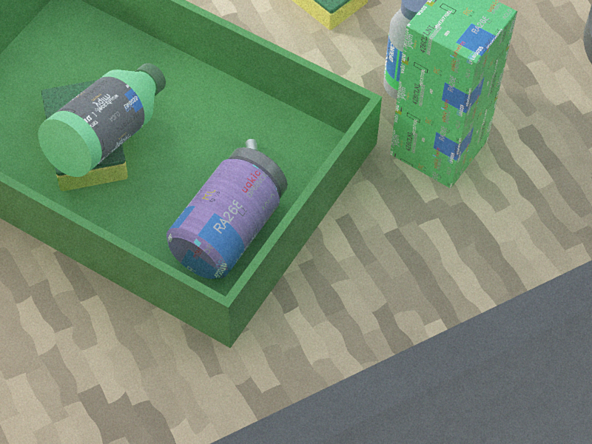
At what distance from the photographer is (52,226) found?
49.02 inches

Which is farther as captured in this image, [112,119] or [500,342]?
[112,119]

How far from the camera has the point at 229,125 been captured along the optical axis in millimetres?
1356

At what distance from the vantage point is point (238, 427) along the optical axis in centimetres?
119.2

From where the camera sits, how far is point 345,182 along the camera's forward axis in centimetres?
131.6

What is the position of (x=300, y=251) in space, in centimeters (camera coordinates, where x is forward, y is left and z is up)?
(128.5, -0.4, -2.8)

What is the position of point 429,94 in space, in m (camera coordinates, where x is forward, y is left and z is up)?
(1.233, -0.118, 0.113)

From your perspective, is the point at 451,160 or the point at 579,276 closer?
the point at 579,276

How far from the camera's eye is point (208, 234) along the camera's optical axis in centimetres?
121.4

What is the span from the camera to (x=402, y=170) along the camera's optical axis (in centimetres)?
133.5

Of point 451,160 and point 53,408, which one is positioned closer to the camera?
point 53,408

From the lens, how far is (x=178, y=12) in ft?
4.437

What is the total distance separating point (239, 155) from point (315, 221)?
94mm

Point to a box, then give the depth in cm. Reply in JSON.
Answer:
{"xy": [450, 84], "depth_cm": 120.5}

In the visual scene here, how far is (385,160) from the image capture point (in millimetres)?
1341

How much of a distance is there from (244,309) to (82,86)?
0.943ft

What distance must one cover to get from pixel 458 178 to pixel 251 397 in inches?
11.77

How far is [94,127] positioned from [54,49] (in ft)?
0.681
